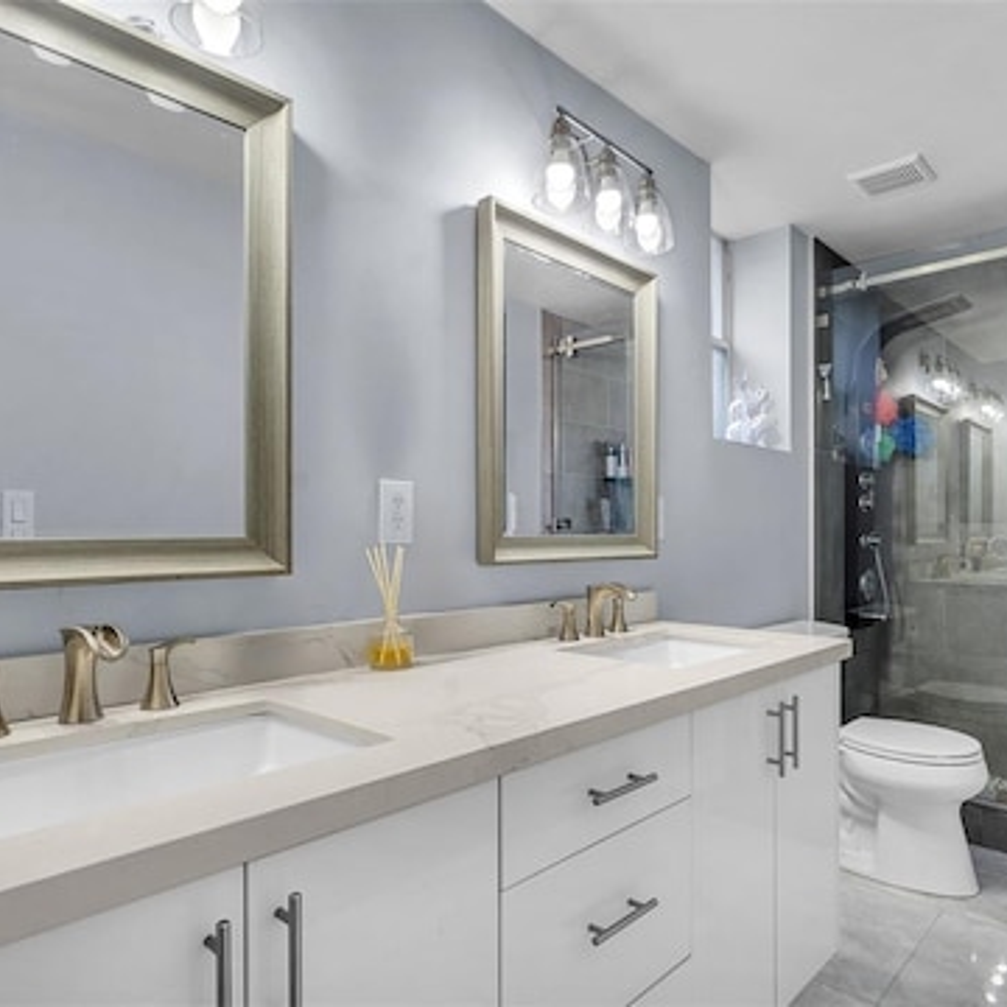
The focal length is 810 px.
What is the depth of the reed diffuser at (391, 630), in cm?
150.6
